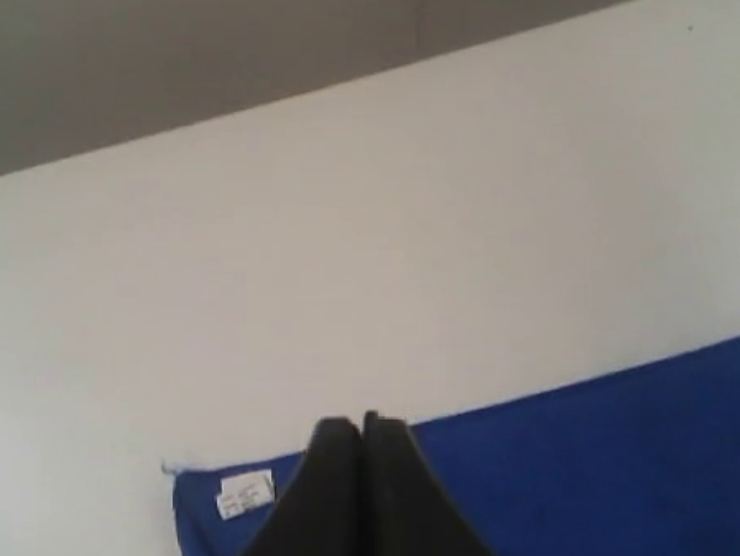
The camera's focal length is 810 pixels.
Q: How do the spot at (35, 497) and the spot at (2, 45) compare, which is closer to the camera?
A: The spot at (35, 497).
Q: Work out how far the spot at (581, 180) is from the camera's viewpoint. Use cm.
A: 49.1 cm.
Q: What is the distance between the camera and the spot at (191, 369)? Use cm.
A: 44.6 cm.
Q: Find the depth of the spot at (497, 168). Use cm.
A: 50.3 cm.
